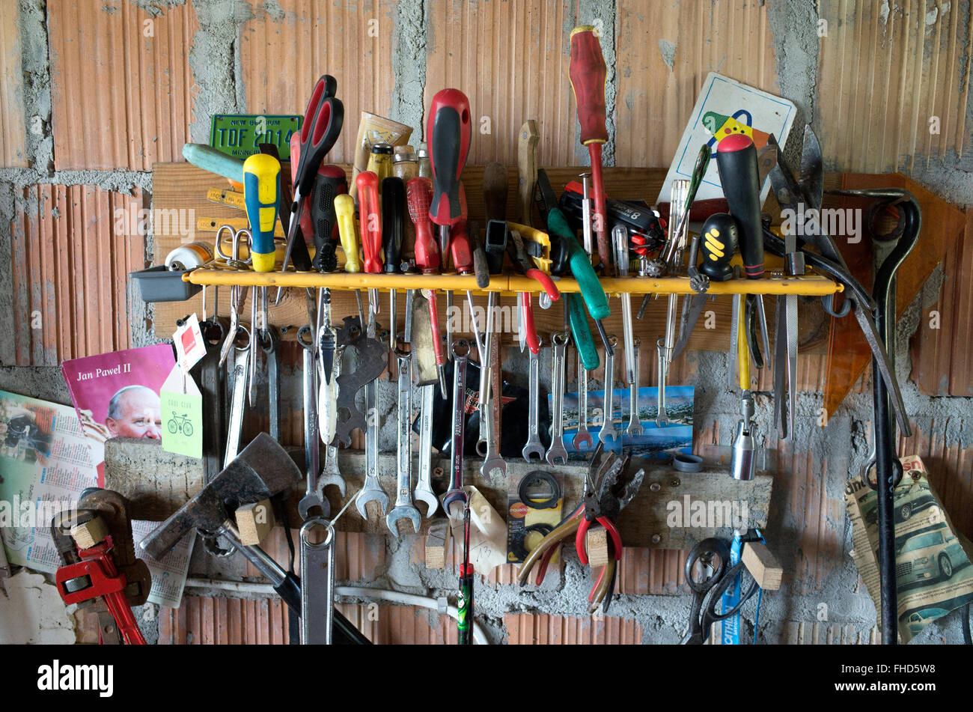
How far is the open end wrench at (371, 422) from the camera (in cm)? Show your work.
Edges: (373, 302), (371, 500)
Actual span across the line of sight ≈ 29.8 cm
Apparent span = √((373 - 371)² + (500 - 302)²) = 198 px
Focal length ≈ 640 px
Depth = focal length × actual span / apparent span = 640 × 29.8 / 198 = 96.3 cm
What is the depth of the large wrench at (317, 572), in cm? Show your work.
Edges: (317, 517), (317, 644)
Actual span across the line of sight ≈ 18.8 cm
Apparent span = 644 - 517 = 127 px
Depth = focal length × actual span / apparent span = 640 × 18.8 / 127 = 94.7 cm
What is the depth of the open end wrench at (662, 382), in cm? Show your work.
Edges: (662, 339), (662, 427)
Actual span across the line of sight ≈ 12.9 cm
Apparent span = 427 - 339 = 88 px
Depth = focal length × actual span / apparent span = 640 × 12.9 / 88 = 93.8 cm
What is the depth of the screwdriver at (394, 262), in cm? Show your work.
Edges: (393, 176), (393, 350)
Actual span across the line of sight ≈ 20.8 cm
Apparent span = 350 - 176 = 174 px
Depth = focal length × actual span / apparent span = 640 × 20.8 / 174 = 76.5 cm
